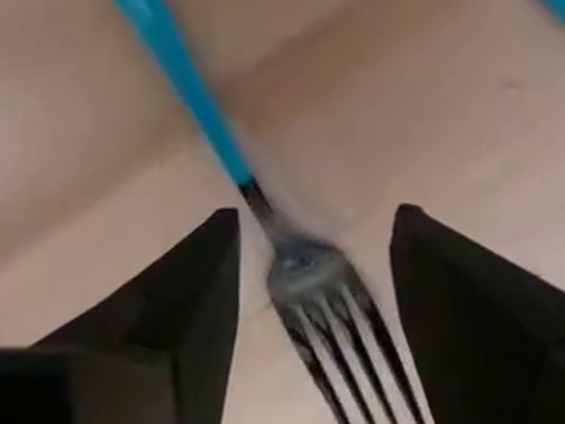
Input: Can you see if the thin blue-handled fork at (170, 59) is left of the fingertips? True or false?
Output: true
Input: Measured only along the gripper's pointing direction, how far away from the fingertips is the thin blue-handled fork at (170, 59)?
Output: The axial distance from the jaws to the thin blue-handled fork at (170, 59) is 16 mm.
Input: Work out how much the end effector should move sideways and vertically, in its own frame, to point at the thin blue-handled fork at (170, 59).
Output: The alignment correction needed for the thin blue-handled fork at (170, 59) in the gripper frame is 30 mm to the left and 29 mm up.
